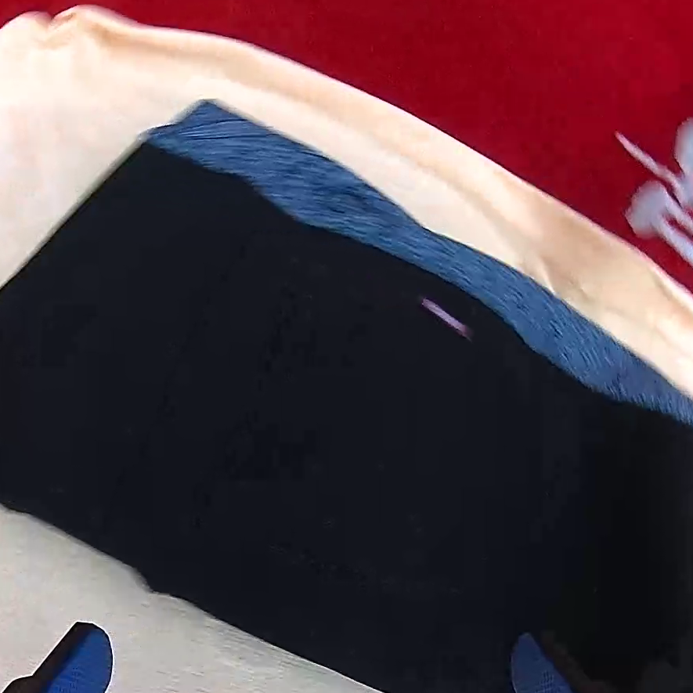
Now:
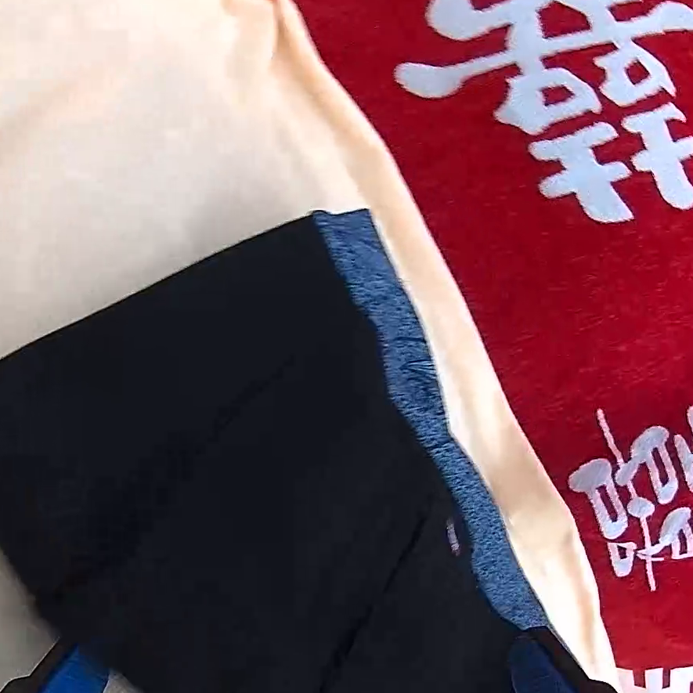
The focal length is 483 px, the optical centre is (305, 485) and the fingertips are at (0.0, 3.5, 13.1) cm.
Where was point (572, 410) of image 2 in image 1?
[588, 149]
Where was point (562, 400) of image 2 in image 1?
[571, 143]
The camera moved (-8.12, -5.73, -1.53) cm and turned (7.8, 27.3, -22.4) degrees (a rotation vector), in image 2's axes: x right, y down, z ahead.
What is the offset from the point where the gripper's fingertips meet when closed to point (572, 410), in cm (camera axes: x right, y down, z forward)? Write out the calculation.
Match in image 1: (588, 149)
Lens distortion: too large to triangulate
Estimated depth ≈ 30.1 cm
Right of the camera ≈ 18.8 cm
Down from the camera ≈ -5.3 cm
From the fingertips = (right, down, depth) - fingertips = (18.8, -5.3, 30.1) - (0.0, 3.5, 13.1) = (18.8, -8.8, 17.0) cm
Between the fingers? no
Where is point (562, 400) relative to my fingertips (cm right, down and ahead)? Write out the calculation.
Match in image 1: (571, 143)
Lens distortion: too large to triangulate
Estimated depth ≈ 30.0 cm
Right of the camera ≈ 18.0 cm
Down from the camera ≈ -5.9 cm
From the fingertips = (right, down, depth) - fingertips = (18.0, -5.9, 30.0) - (0.0, 3.5, 13.1) = (18.0, -9.4, 16.9) cm
Between the fingers? no
